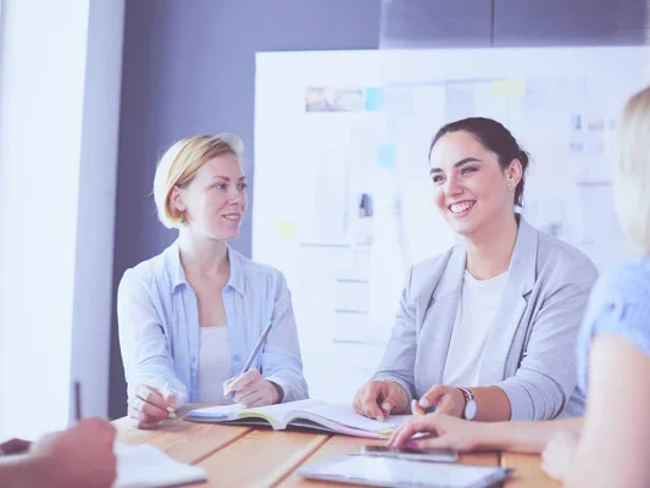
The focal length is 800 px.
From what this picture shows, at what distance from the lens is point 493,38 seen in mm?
3186

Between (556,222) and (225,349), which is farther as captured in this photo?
(556,222)

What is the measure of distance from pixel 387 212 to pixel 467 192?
3.55 ft

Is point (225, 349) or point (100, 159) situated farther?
point (100, 159)

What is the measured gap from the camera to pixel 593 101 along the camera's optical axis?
3.07 m

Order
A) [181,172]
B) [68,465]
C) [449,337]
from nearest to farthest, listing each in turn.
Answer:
1. [68,465]
2. [449,337]
3. [181,172]

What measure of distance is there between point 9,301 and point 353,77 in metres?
1.66

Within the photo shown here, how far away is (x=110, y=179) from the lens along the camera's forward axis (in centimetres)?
345

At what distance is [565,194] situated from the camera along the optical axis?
3.05m

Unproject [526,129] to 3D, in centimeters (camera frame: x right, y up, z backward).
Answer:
(78, 44, -310)

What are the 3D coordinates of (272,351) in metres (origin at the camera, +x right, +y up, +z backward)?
(-0.15, -0.30, -2.25)

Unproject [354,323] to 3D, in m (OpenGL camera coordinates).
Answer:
(0.12, -0.32, -3.23)

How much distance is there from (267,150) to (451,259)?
1.41 metres

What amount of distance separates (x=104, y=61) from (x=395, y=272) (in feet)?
4.98

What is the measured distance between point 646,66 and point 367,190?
3.80 feet

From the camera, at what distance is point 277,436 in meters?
1.46

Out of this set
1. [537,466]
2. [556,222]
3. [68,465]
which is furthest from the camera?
[556,222]

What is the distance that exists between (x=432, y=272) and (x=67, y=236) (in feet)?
5.47

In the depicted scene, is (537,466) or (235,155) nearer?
(537,466)

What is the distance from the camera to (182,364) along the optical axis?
221 cm

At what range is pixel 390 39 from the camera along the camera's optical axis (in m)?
3.25

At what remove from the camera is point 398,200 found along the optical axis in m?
3.21

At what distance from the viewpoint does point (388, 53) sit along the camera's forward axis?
3.24 m
